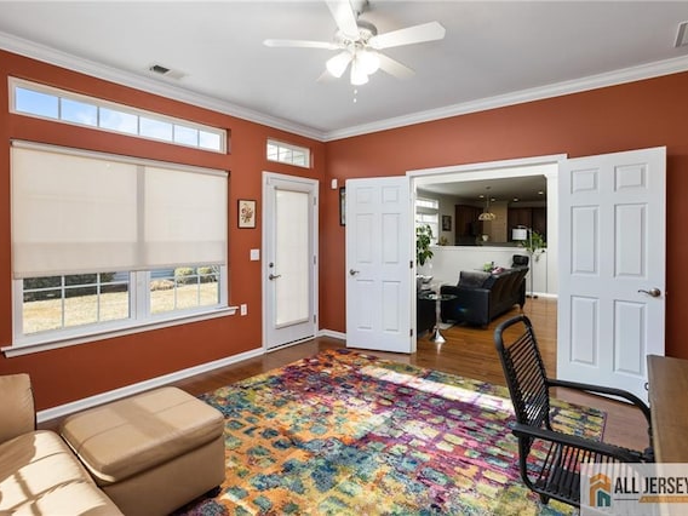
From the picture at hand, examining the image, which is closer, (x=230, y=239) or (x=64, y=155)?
(x=64, y=155)

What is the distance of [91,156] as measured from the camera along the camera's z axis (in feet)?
10.3

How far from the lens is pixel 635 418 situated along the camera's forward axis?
289cm

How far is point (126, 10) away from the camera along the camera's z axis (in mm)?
2412

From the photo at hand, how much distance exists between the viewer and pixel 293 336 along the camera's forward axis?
500 cm

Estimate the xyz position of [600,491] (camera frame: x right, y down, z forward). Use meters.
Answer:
(0.99, 0.90, 1.45)

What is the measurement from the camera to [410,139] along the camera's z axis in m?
4.59

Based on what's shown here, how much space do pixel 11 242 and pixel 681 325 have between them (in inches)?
206

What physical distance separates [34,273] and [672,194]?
507 cm

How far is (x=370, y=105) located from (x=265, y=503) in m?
3.72

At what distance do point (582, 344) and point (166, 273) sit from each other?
3.97 metres

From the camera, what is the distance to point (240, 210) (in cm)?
429

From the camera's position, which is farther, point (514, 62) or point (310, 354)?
point (310, 354)

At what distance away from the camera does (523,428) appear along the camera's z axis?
1431 millimetres

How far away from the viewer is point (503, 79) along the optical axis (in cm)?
344

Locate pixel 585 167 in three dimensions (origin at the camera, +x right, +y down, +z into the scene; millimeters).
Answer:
(2141, -799, 3337)

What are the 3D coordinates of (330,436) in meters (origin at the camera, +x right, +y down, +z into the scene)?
(-0.10, 1.25, 2.64)

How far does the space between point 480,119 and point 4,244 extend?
4.34 m

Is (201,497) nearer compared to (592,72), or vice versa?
(201,497)

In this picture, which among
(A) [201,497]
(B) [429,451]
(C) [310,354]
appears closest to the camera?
(A) [201,497]

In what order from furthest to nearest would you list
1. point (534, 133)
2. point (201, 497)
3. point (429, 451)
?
point (534, 133), point (429, 451), point (201, 497)

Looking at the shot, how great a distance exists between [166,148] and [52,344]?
1.93m

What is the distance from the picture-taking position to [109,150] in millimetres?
3233
